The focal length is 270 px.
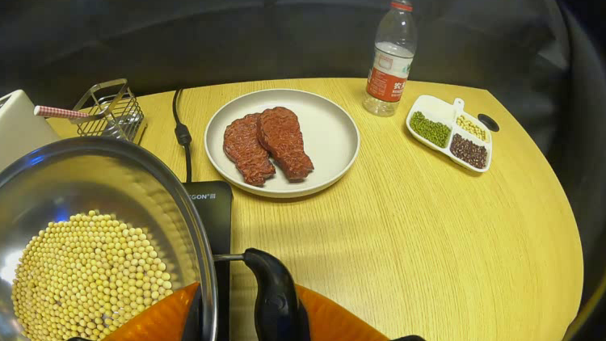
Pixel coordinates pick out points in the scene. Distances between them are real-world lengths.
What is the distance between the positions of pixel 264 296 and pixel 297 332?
0.03 meters

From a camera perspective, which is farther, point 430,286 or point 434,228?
point 434,228

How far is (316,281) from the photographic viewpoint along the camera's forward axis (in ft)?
0.79

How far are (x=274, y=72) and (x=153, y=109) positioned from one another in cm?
25.1

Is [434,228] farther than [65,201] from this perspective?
Yes

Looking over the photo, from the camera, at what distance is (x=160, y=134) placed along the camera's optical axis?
14.30 inches

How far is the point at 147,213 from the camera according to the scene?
17.0 cm

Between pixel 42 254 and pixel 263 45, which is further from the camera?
pixel 263 45

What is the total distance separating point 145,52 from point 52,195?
353 millimetres

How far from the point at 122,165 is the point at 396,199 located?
0.993ft

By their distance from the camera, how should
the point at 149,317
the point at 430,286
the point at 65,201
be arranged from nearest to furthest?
the point at 149,317
the point at 65,201
the point at 430,286

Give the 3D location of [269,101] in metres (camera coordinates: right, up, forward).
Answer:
(-0.051, 0.128, 0.408)

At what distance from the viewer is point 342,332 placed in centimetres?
8.4

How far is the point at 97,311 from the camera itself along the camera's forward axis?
121 mm

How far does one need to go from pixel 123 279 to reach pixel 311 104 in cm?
37.1

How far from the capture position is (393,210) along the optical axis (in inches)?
12.02

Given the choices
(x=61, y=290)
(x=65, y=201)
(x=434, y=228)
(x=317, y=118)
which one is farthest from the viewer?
(x=317, y=118)

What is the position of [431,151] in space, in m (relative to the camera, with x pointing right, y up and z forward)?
(0.209, 0.035, 0.379)

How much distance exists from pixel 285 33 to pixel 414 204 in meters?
0.39

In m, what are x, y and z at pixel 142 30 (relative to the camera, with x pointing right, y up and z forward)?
(-0.258, 0.290, 0.327)

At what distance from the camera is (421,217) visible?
0.983 feet

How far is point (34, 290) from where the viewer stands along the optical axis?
109 millimetres

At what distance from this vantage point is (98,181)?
169 mm
